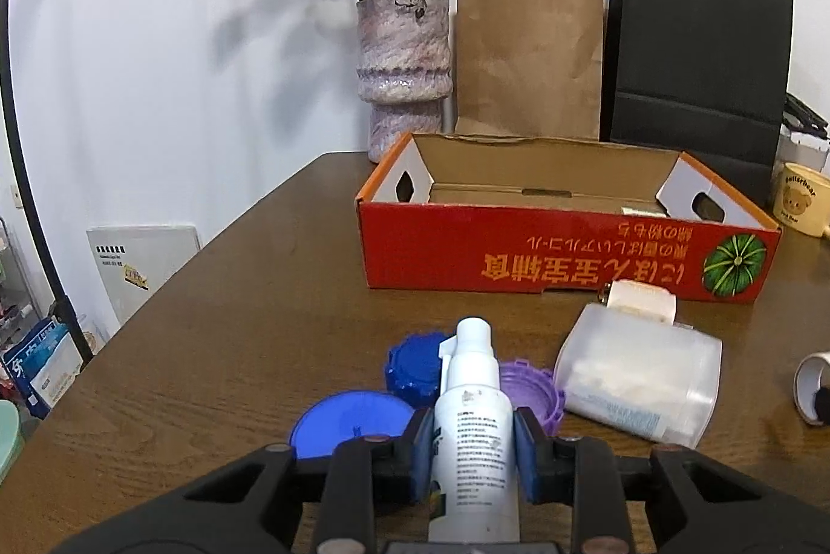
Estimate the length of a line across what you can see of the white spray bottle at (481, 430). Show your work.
Physical size ~ 2.4 cm
Edges: (435, 430), (512, 430)
Size in the image = 512 - 435 = 77 px
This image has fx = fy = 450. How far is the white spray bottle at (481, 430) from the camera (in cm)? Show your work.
Depth = focal length * physical size / size in the image = 450 * 2.4 / 77 = 14.0 cm
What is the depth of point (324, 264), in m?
0.367
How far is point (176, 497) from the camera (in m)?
0.064
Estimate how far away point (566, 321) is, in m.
0.308
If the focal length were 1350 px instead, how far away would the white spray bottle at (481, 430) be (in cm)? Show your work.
Depth = focal length * physical size / size in the image = 1350 * 2.4 / 77 = 42.1 cm
